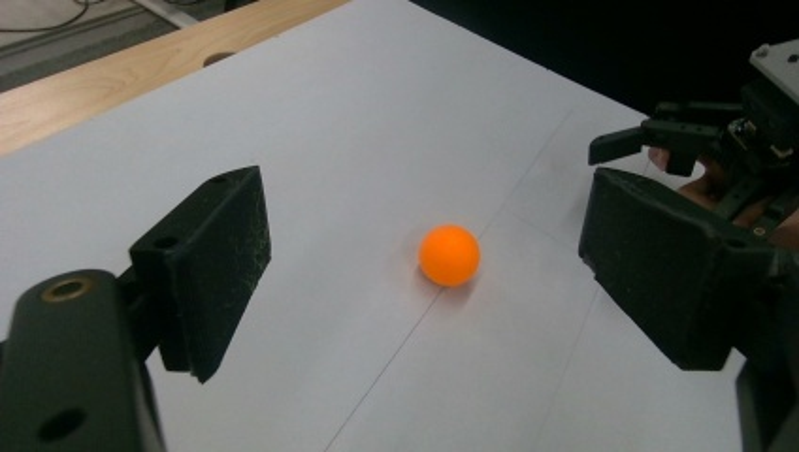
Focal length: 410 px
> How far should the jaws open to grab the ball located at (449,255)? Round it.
4 cm.
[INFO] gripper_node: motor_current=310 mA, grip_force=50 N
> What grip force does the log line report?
50 N
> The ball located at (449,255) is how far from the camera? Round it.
25 cm.
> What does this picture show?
A small orange ball sits on a white surface between two dark gripper jaws, with another dark mechanical device at the right.
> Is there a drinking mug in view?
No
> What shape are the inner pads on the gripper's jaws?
Blocky, with flat faces
